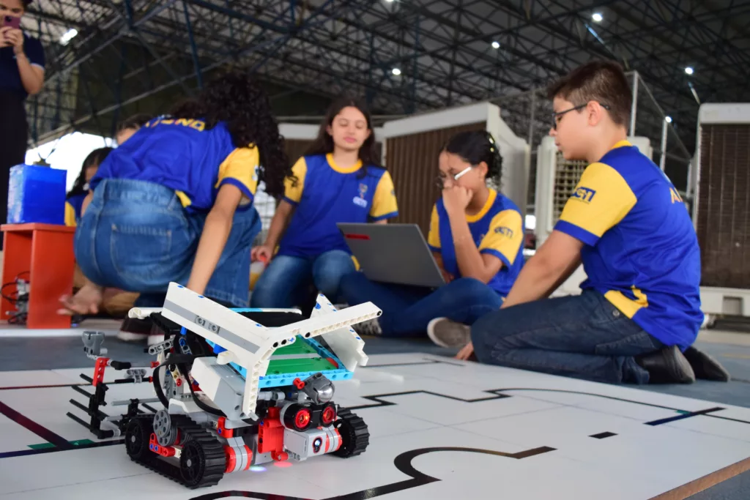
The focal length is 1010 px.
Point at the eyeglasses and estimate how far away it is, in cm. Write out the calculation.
Pixel: (574, 107)
Edge pixels: (552, 119), (607, 104)
Size in the image = sqrt((607 - 552)^2 + (119 - 104)^2) = 57 px
Actual size ≈ 15.3 cm
Distance from the camera = focal length * actual size / size in the image = 1010 * 15.3 / 57 = 271.1 cm
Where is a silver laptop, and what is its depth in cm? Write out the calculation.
Pixel: (393, 253)
Edge pixels: (337, 225), (444, 281)
Size in the image = sqrt((444 - 337)^2 + (281 - 225)^2) = 121 px
Actual size ≈ 37.8 cm
Distance from the camera = focal length * actual size / size in the image = 1010 * 37.8 / 121 = 315.5 cm
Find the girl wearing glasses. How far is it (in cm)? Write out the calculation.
Pixel: (457, 252)
Edge pixels: (414, 334), (499, 151)
Size in the image = sqrt((499 - 414)^2 + (334 - 151)^2) = 202 px
Actual size ≈ 65.2 cm
Distance from the camera = focal length * actual size / size in the image = 1010 * 65.2 / 202 = 326.0 cm
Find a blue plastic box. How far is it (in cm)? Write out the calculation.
Pixel: (36, 195)
Edge pixels: (26, 165), (45, 223)
Size in the image = sqrt((45 - 26)^2 + (223 - 165)^2) = 61 px
Actual size ≈ 18.4 cm
Distance from the camera = focal length * actual size / size in the image = 1010 * 18.4 / 61 = 304.7 cm
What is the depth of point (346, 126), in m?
3.51
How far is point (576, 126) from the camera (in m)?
2.65
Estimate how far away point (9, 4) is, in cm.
313.2
